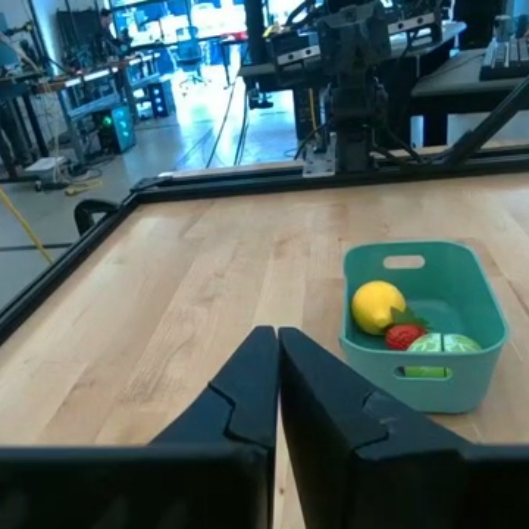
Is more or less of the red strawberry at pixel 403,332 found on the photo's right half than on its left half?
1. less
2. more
2. more
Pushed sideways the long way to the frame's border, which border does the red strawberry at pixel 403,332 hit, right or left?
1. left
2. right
1. left
